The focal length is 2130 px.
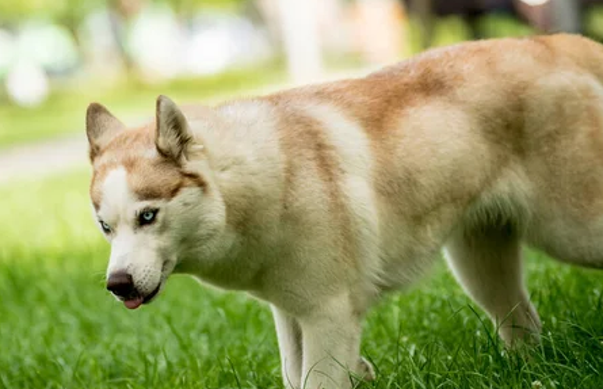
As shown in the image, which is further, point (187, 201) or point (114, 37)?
point (114, 37)

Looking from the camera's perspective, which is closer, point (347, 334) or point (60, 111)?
point (347, 334)

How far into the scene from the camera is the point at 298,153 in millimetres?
7822

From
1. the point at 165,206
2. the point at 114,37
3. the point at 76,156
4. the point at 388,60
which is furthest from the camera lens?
the point at 114,37

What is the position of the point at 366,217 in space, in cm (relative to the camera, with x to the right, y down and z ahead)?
(24, 9, 786)

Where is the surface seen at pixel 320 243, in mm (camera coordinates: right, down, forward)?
(68, 175, 7648)

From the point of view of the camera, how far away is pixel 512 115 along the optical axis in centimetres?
816

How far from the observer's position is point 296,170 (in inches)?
305

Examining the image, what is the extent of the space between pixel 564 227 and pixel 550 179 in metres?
0.20

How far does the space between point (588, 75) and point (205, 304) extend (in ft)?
13.6

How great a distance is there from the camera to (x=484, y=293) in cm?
897

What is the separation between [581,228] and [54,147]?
2548 centimetres

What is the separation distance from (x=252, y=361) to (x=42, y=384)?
3.83ft

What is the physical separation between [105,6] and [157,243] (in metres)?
62.3

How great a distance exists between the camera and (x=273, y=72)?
167ft

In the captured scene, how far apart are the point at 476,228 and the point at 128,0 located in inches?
2266

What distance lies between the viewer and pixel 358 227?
25.7 feet

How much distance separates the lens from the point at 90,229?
16.6m

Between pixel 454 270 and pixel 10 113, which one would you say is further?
pixel 10 113

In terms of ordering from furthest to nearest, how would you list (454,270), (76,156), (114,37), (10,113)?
(114,37) > (10,113) > (76,156) > (454,270)

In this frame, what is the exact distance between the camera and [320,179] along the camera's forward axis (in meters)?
7.78

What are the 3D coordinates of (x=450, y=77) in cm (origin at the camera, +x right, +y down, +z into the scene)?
(58, -46, 832)

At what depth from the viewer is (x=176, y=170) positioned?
7.32 m
